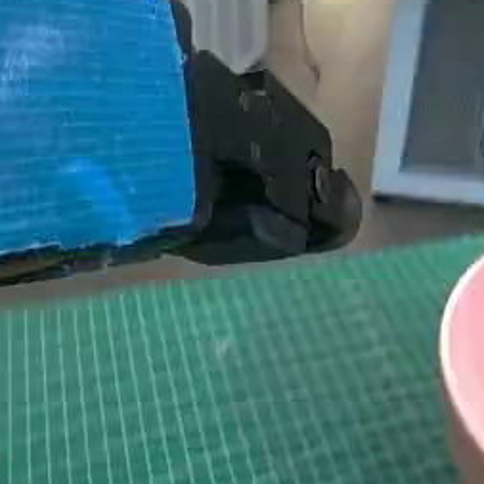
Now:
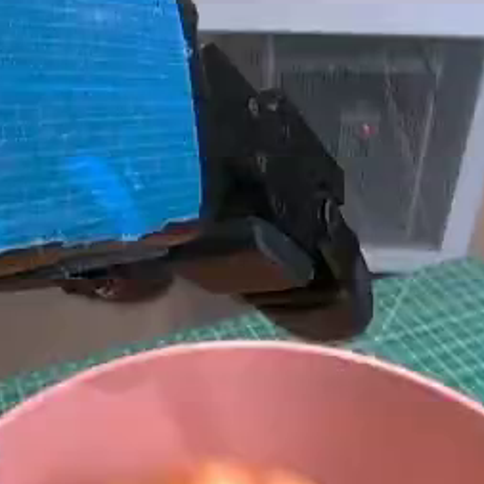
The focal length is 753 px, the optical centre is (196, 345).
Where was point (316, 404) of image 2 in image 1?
out of view
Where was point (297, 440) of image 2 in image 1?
out of view
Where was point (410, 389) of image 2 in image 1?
out of view
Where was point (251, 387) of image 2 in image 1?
out of view
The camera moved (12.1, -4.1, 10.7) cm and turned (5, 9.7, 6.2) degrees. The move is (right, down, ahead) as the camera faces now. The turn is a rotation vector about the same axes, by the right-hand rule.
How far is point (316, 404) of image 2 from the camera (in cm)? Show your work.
Same point in image 1: out of view, so can't triangulate
Estimated depth ≈ 26.4 cm
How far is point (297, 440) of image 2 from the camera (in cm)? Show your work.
Same point in image 1: out of view, so can't triangulate
Estimated depth ≈ 27.1 cm
